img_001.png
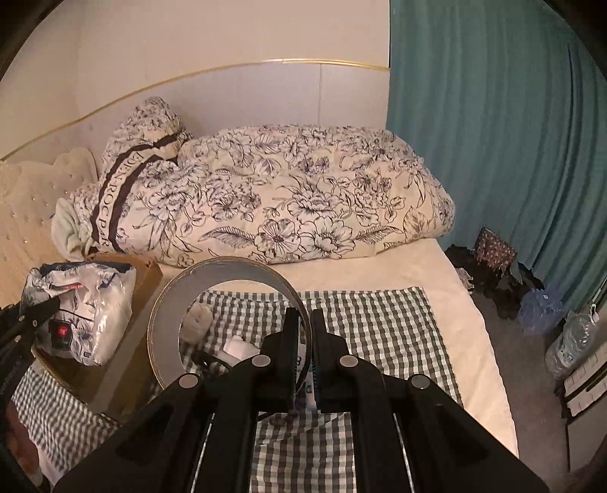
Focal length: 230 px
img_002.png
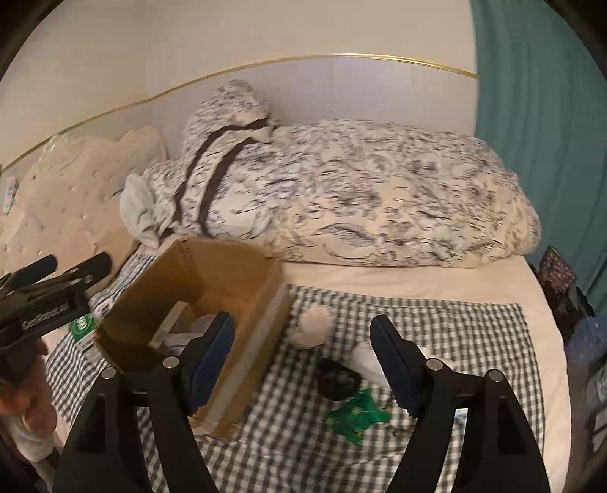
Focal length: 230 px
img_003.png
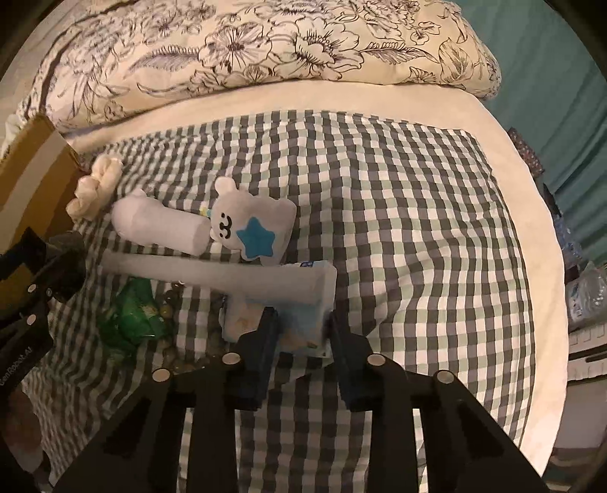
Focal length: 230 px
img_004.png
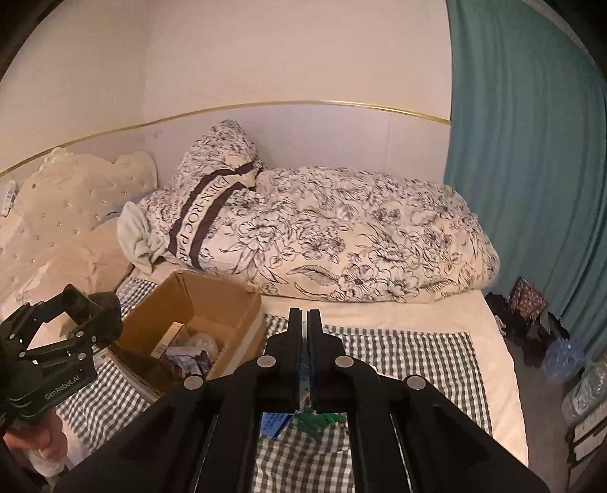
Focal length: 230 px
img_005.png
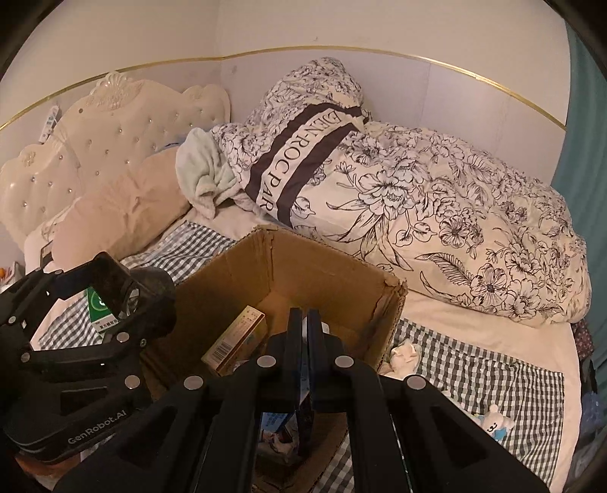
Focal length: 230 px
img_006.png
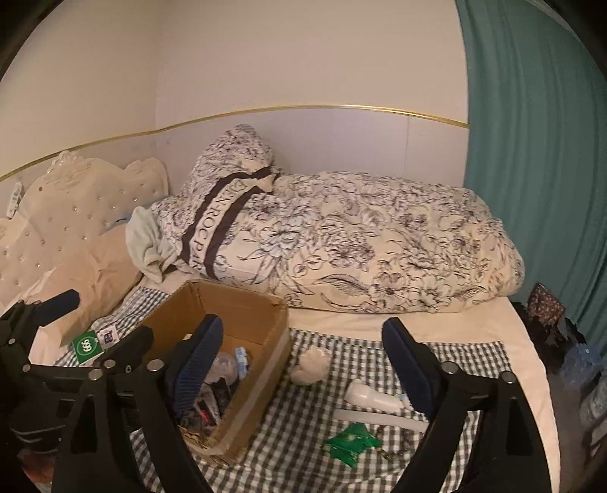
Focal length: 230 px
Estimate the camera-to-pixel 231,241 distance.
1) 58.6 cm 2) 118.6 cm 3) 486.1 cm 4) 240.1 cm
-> 1)
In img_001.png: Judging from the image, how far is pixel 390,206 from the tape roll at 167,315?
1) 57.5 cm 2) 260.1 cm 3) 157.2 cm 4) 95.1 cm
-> 1)
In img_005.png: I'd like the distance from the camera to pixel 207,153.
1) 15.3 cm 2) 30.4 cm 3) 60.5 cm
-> 3)
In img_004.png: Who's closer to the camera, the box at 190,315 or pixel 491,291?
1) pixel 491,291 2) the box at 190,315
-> 2)
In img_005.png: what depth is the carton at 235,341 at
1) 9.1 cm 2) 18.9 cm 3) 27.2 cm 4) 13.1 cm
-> 3)
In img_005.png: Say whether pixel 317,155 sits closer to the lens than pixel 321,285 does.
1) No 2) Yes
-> 1)
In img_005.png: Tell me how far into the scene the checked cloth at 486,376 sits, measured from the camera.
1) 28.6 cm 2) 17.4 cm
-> 1)
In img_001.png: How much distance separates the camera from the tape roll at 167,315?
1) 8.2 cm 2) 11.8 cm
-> 2)
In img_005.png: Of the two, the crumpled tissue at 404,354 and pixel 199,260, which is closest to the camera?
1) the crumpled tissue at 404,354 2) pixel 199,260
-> 1)
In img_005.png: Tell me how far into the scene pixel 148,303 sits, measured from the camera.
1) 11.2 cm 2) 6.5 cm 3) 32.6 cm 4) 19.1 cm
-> 1)
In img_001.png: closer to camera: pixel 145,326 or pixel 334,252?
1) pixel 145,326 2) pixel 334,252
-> 1)
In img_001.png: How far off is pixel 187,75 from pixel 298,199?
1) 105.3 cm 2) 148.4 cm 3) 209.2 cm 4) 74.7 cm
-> 1)
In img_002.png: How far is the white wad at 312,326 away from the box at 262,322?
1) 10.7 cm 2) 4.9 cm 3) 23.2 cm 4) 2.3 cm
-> 1)
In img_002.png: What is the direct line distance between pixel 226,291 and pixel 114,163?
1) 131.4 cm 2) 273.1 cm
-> 1)
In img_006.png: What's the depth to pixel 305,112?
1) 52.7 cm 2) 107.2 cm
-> 2)
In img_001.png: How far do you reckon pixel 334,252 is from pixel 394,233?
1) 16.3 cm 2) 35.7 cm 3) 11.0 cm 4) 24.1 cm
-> 1)
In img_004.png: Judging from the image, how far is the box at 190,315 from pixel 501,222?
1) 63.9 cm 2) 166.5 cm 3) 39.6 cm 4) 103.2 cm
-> 2)
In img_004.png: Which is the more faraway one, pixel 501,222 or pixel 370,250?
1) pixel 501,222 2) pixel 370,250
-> 1)
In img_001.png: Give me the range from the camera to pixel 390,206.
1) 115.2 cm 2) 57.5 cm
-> 2)
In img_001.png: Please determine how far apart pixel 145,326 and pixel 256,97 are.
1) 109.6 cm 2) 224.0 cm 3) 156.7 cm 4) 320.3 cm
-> 1)
